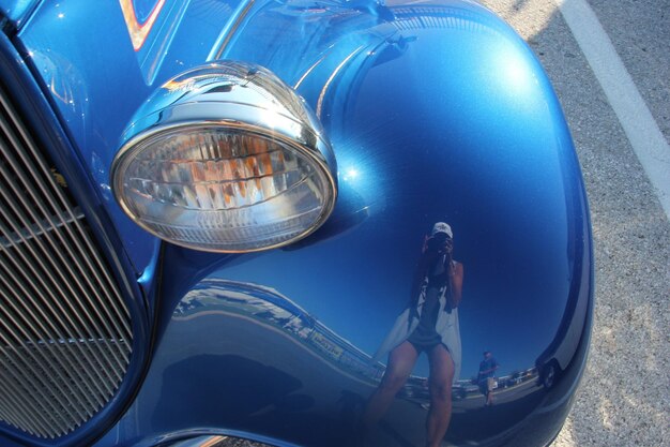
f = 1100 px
Pick the farther one: point (3, 16) or point (445, 154).
Options: point (445, 154) | point (3, 16)
point (445, 154)
Pick the farther one: the chrome headlight housing or point (410, 139).
Options: the chrome headlight housing | point (410, 139)
point (410, 139)
What is the depth value of point (84, 125)?
Options: 176.6 centimetres | 114.5 centimetres
114.5 centimetres
For the log: distance between the chrome headlight housing seen at (226, 162) and point (410, 139)?
Options: 116.4 centimetres | 25.7 centimetres | 70.3 centimetres | 42.5 centimetres
25.7 centimetres
